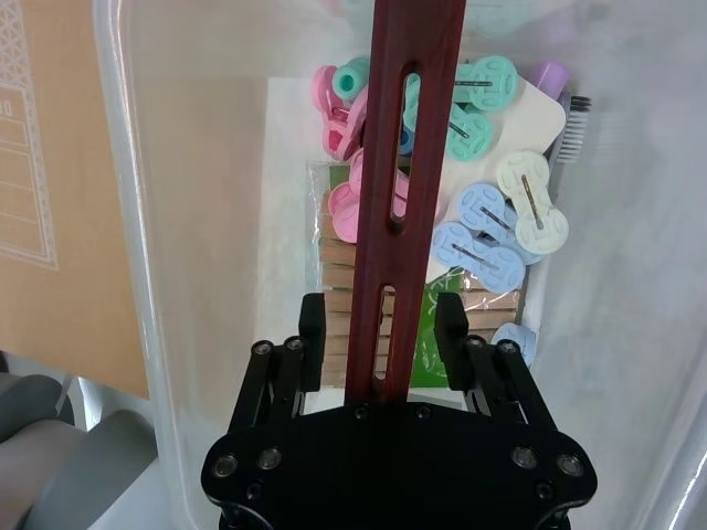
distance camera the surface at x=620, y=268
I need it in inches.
9.6
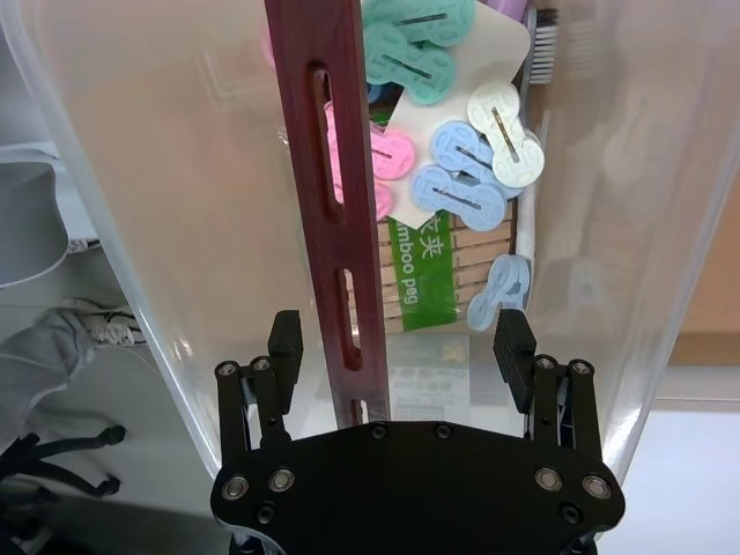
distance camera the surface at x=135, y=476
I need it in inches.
62.3
